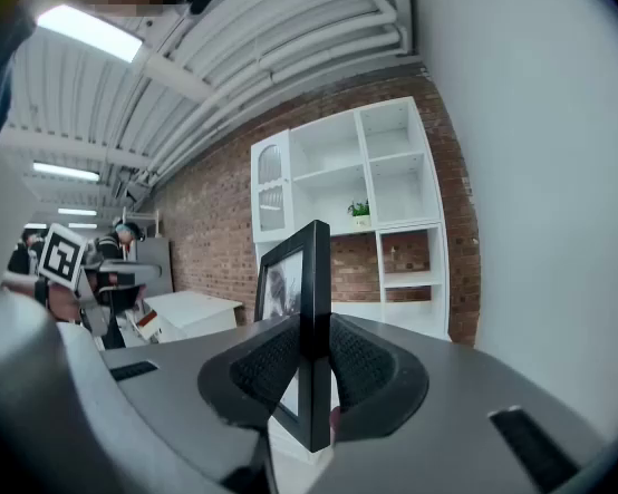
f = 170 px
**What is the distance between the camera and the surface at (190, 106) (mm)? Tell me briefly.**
About 1306 mm from the camera.

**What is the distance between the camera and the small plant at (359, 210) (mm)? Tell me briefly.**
About 873 mm from the camera.

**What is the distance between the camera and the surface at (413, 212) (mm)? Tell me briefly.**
About 844 mm from the camera.

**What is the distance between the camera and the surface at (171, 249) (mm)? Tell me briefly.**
About 2254 mm from the camera.

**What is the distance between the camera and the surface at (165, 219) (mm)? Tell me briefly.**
About 2351 mm from the camera.

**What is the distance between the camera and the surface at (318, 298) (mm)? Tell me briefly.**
About 113 mm from the camera.

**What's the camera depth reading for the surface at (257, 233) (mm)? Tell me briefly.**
1001 mm, roughly.

